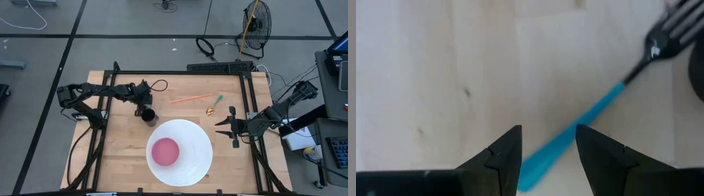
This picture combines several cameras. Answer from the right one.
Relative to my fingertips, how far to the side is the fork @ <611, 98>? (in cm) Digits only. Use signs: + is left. -4.1
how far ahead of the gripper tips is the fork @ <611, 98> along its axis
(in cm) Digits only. 0.9
